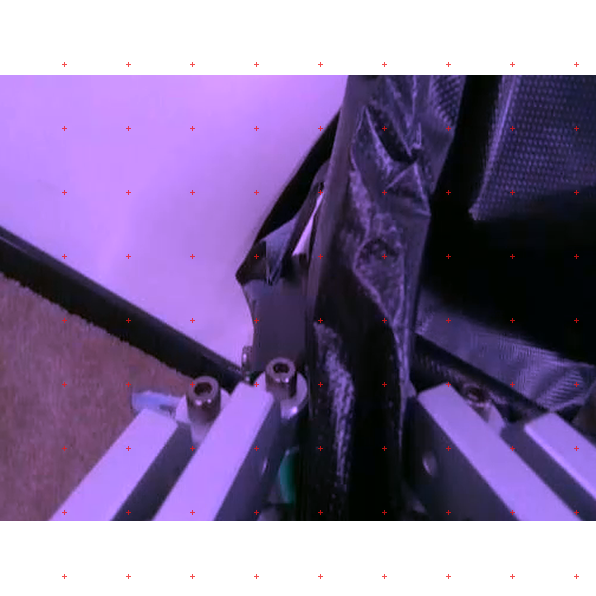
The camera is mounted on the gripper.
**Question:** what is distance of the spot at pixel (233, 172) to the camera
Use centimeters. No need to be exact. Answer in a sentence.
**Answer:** In this image, the depth of the spot at pixel (233, 172) is roughly 38 cm.

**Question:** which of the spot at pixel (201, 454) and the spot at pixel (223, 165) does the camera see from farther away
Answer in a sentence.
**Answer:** In terms of distance to the camera, between the spot at pixel (201, 454) and the spot at pixel (223, 165) the larger belongs to the spot at pixel (223, 165).

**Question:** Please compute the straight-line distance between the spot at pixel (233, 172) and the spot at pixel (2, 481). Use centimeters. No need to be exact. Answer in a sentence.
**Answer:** As the crow flies, the spot at pixel (233, 172) to the spot at pixel (2, 481) is 31 cm.

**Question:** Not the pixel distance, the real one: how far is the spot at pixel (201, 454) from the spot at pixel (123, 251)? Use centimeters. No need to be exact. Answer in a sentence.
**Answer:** The spot at pixel (201, 454) and the spot at pixel (123, 251) are 40 cm apart.

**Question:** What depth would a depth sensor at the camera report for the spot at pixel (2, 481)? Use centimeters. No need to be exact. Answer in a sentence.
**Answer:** Measured from the camera, the spot at pixel (2, 481) is 35 cm away.

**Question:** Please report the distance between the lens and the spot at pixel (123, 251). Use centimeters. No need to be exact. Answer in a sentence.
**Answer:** Seen from the camera, the spot at pixel (123, 251) lies at a depth of 42 cm.

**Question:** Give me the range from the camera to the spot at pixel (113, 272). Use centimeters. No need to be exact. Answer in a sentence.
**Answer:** The picture puts the spot at pixel (113, 272) at a depth of 44 cm.

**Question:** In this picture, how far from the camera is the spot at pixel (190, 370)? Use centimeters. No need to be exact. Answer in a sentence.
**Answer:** The spot at pixel (190, 370) lies at roughly 54 cm from the camera.

